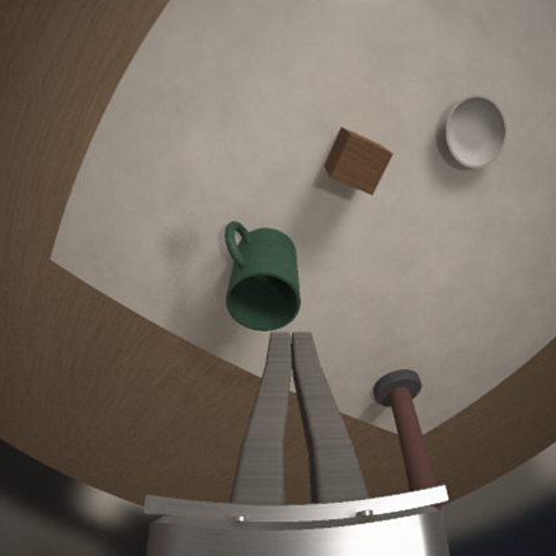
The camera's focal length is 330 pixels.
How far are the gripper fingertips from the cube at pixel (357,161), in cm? 22.0 cm.
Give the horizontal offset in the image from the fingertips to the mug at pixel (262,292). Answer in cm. 1.8 cm left.
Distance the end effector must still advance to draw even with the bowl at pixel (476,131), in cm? 25.1 cm.
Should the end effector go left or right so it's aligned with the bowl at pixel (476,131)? Right.
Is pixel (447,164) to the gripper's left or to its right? Right.
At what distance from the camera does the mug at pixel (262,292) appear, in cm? 40.1 cm.
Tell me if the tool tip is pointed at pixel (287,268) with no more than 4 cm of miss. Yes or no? No.
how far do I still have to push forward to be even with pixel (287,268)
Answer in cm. 17.0 cm.
